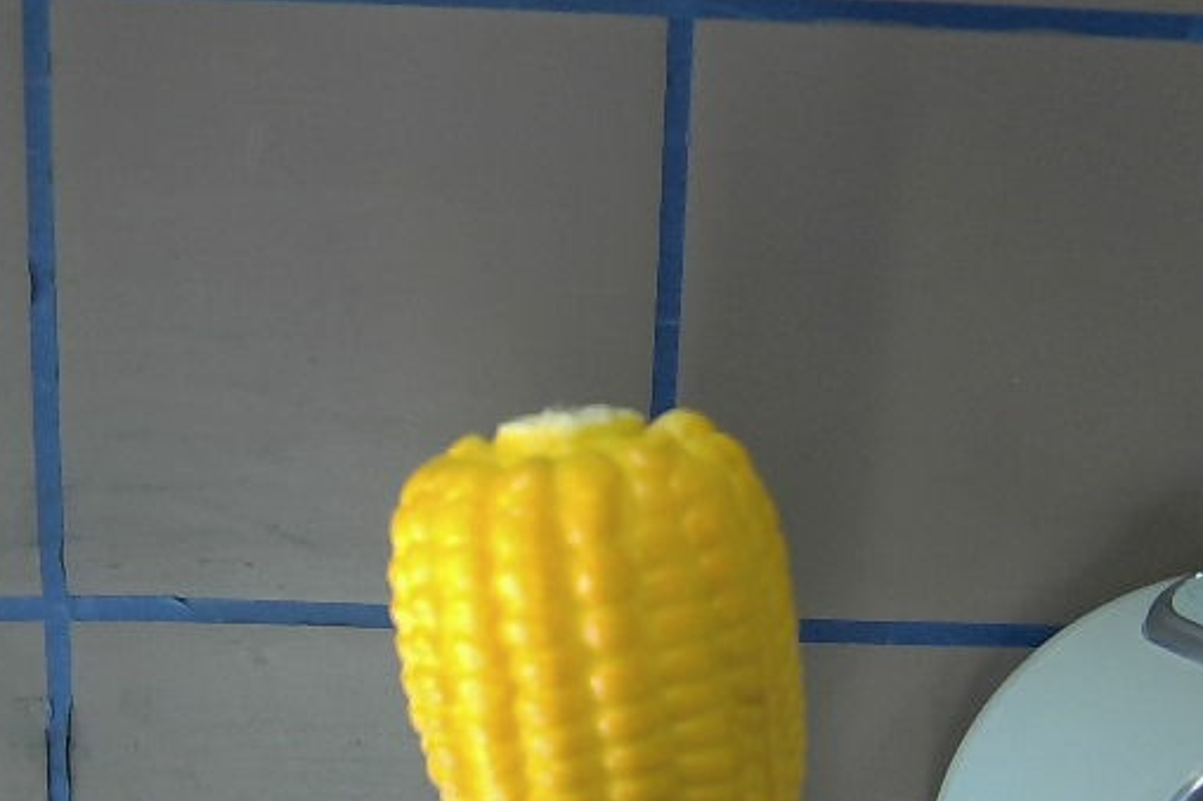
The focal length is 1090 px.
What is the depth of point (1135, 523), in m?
0.439
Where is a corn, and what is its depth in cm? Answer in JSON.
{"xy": [594, 617], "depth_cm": 12.3}
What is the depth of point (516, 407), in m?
0.428
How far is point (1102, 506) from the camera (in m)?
0.438
